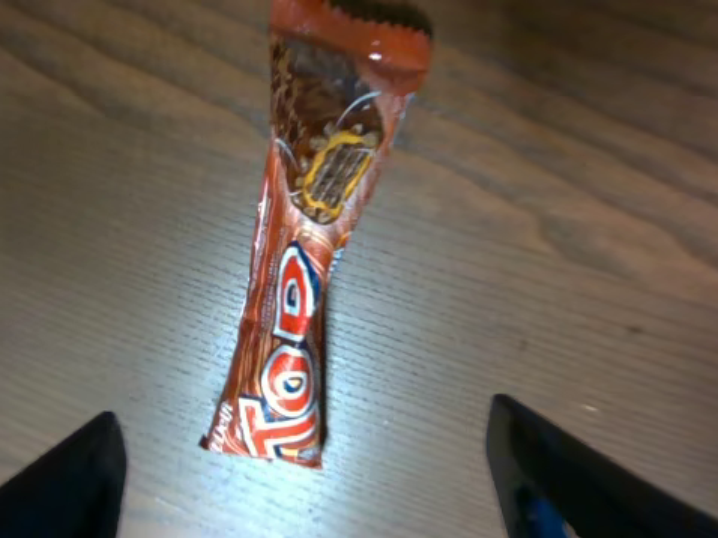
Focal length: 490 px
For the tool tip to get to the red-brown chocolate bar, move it 1.7 centimetres to the right, 7.2 centimetres up and 9.0 centimetres forward.
